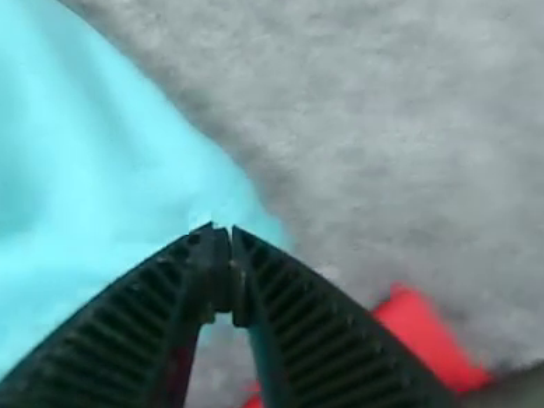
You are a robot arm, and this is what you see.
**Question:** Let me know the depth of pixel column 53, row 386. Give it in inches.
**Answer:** About 3.5in.

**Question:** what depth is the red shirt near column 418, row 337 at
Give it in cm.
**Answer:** About 18.6cm.

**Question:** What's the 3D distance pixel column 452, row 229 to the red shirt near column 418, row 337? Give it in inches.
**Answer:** About 1.3in.

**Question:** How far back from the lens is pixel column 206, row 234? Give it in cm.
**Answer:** About 12.9cm.

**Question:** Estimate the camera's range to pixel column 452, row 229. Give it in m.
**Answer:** About 0.184m.

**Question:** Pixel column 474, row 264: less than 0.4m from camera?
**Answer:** Yes.

